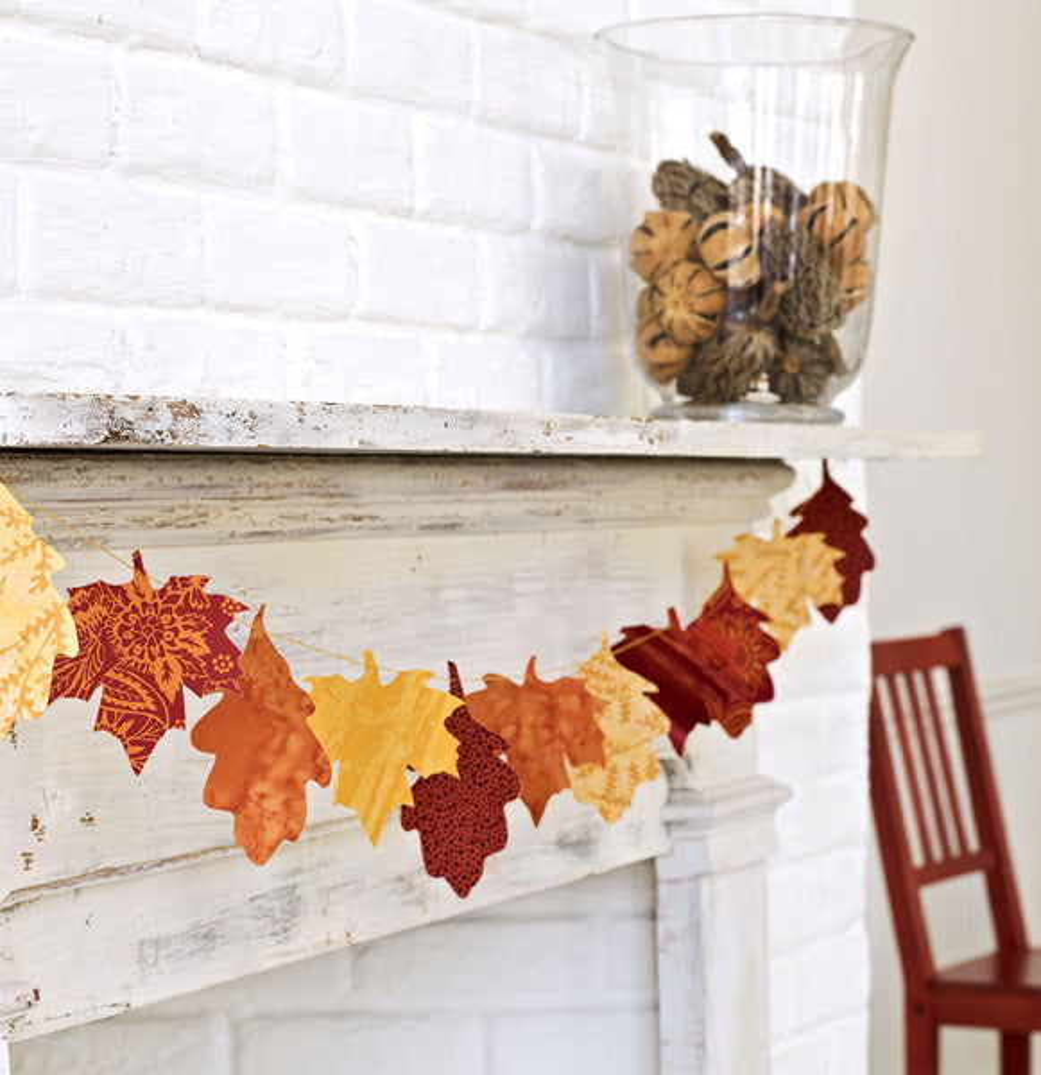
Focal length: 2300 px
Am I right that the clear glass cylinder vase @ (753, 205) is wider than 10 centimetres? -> Yes.
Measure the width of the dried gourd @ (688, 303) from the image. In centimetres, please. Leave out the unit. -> 5.2
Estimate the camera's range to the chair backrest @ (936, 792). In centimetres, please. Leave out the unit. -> 278.3
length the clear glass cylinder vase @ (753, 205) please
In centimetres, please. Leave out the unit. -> 29.0
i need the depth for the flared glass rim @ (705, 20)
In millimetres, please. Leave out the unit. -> 1667
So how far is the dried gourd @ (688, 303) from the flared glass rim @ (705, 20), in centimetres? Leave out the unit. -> 21.0
